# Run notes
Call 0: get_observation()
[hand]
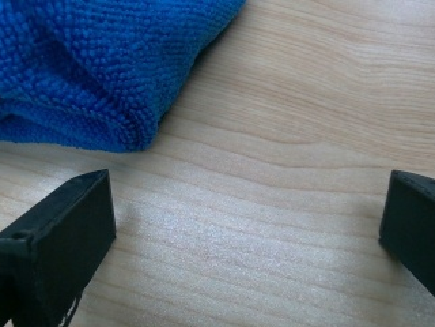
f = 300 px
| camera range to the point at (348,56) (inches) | 5.3 |
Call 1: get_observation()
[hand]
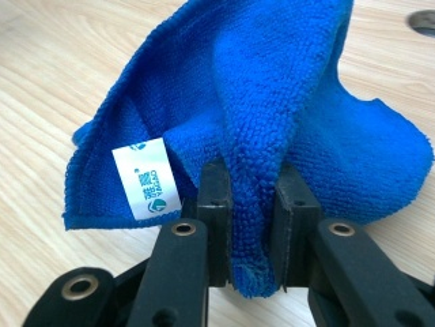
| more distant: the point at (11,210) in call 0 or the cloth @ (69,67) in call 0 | point at (11,210) in call 0 |
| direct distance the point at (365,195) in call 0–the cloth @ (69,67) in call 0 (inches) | 4.0 |
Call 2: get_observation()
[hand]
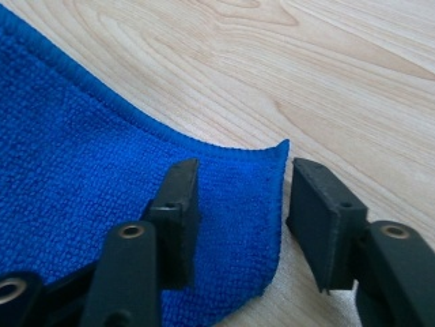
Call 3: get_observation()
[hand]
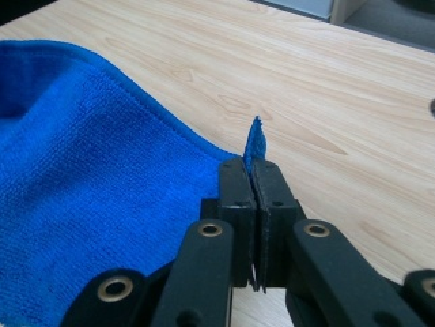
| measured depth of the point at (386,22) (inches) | 56.1 |
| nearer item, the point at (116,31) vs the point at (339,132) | point at (339,132) |
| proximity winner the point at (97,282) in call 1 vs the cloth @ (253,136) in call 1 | point at (97,282) in call 1 |
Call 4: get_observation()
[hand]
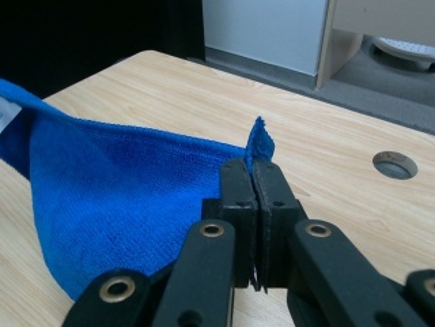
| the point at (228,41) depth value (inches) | 70.8 |
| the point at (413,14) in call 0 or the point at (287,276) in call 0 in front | point at (287,276) in call 0 |
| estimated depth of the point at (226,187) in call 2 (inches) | 3.9 |
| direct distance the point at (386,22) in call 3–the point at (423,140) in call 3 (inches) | 59.3 |
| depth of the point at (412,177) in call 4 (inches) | 13.3 |
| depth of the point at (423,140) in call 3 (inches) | 9.6 |
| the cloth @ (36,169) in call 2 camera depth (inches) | 3.8 |
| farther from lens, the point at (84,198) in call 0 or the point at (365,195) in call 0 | point at (365,195) in call 0 |
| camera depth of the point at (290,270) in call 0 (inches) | 3.7 |
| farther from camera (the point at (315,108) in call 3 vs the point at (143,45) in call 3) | point at (143,45) in call 3 |
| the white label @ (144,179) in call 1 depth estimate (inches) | 4.5 |
